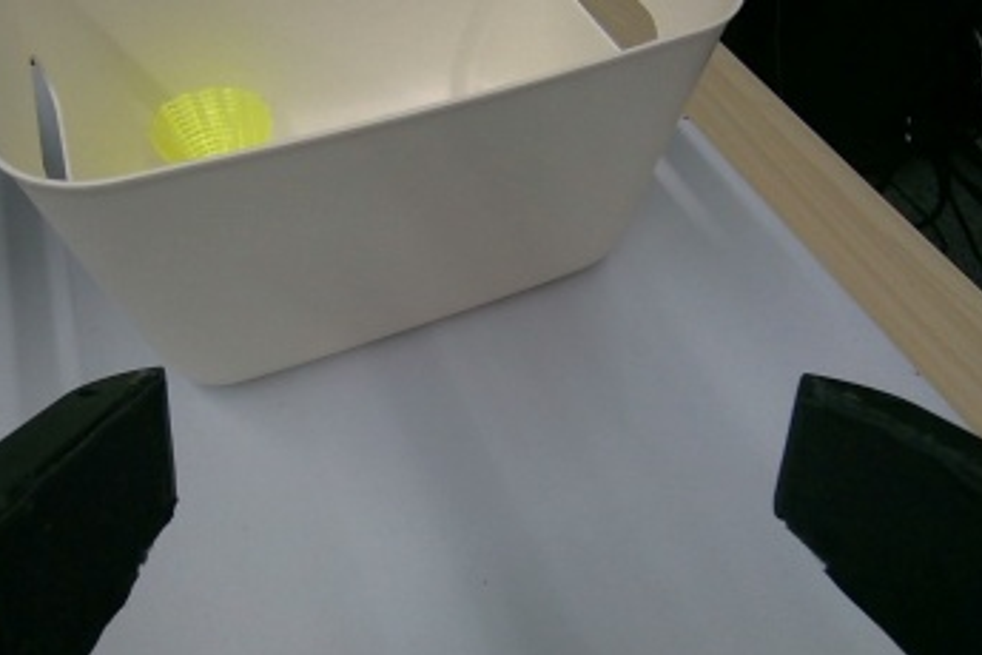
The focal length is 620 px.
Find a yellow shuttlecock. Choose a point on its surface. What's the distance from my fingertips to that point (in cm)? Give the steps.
Where the fingertips would meet: pixel (460, 377), depth: about 11.2 cm
Yellow shuttlecock: pixel (214, 121), depth: about 31.4 cm
Forward = object depth - fingertip depth = 31.4 - 11.2 = 20.2 cm
Right of the fingertips: about -10.9 cm
Down from the fingertips: about -11.9 cm
Total distance = sqrt(forward^2 + right^2 + down^2) = sqrt(20.2^2 + (-10.9)^2 + (-11.9)^2) = 25.9 cm
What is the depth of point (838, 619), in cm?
25.0
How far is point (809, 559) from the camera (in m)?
0.26
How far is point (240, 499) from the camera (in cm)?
27.3
